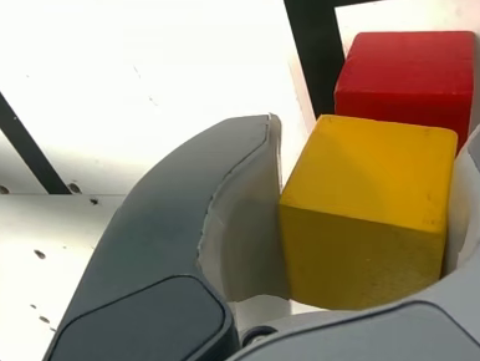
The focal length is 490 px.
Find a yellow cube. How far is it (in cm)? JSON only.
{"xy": [363, 202], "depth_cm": 10.5}
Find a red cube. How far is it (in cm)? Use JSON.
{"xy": [399, 76], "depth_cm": 15.0}
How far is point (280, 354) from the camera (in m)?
0.059
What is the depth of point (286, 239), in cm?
11.2
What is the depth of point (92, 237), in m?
0.324
